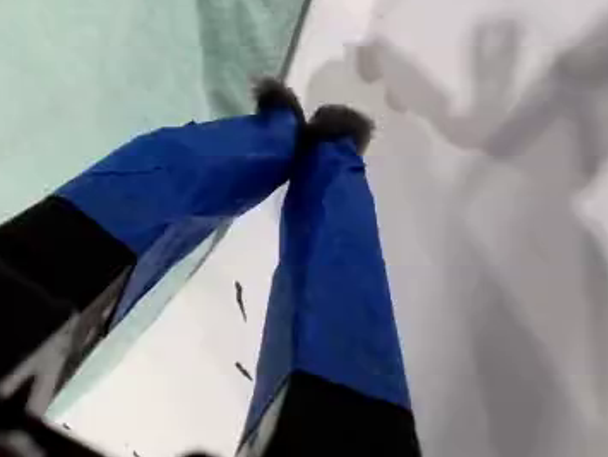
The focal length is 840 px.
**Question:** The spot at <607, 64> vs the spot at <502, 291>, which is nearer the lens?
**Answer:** The spot at <607, 64>.

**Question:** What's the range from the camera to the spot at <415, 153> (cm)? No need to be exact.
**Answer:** 17cm.

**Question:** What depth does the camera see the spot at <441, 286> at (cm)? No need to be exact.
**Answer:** 17cm.

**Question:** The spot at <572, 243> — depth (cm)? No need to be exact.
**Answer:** 15cm.

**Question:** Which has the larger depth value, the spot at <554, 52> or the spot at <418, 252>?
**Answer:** The spot at <418, 252>.

